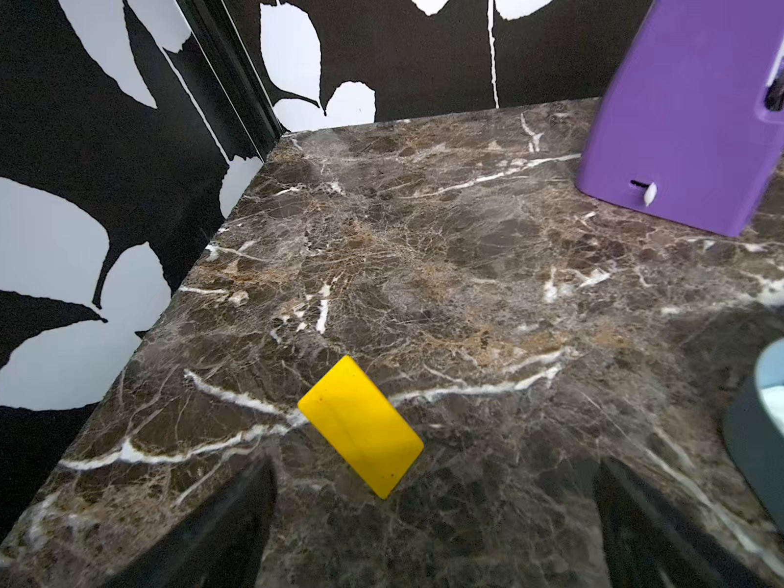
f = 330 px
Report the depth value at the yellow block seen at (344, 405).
About 14 cm.
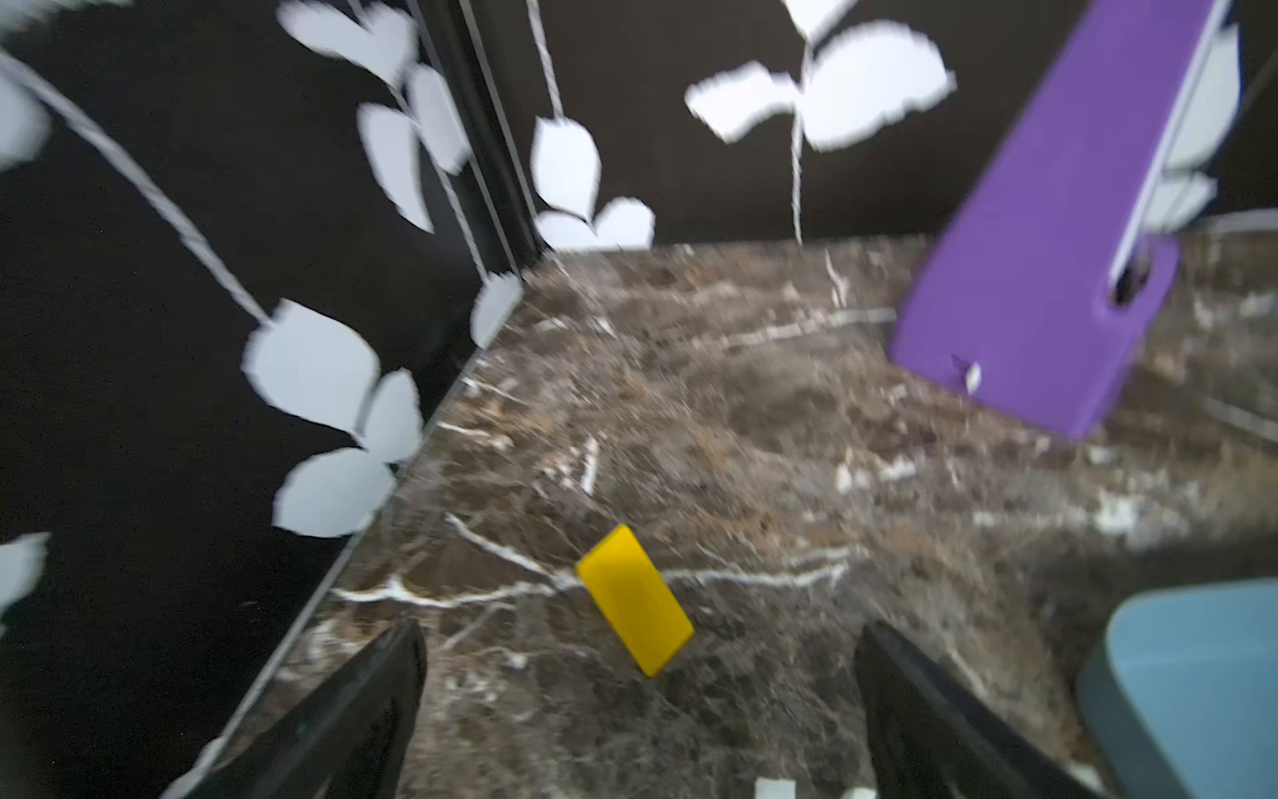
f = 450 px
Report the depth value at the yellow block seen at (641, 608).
About 20 cm.
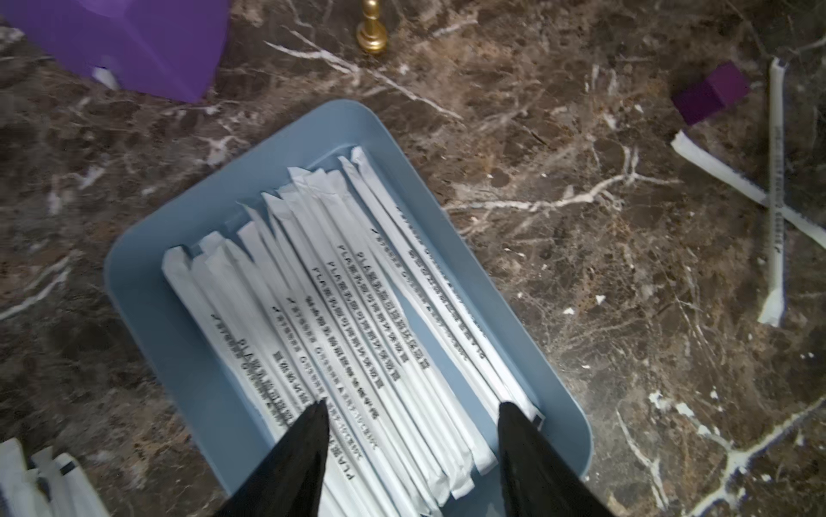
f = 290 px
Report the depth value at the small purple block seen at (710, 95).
About 23 cm.
